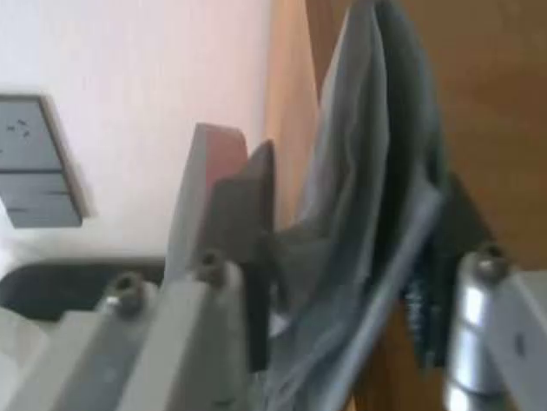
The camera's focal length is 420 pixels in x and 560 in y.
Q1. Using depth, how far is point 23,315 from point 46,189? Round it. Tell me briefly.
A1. Best guess: 0.19 m.

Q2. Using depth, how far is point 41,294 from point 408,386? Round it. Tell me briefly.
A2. Best guess: 0.63 m.

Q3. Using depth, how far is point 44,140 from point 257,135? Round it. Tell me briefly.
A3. Best guess: 0.24 m.

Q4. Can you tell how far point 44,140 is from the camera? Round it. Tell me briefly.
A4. Around 0.48 m.

